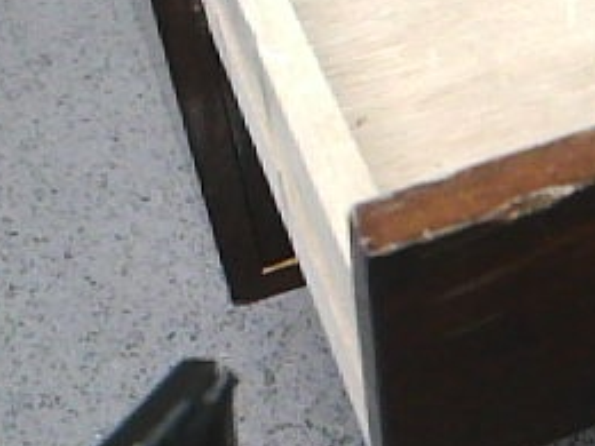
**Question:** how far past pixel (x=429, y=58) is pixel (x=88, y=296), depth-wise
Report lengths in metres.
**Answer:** 0.118 metres

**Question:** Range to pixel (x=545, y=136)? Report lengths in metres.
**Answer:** 0.257 metres

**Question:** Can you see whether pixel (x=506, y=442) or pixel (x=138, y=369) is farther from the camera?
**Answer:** pixel (x=138, y=369)

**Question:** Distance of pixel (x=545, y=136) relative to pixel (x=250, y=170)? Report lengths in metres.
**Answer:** 0.110 metres

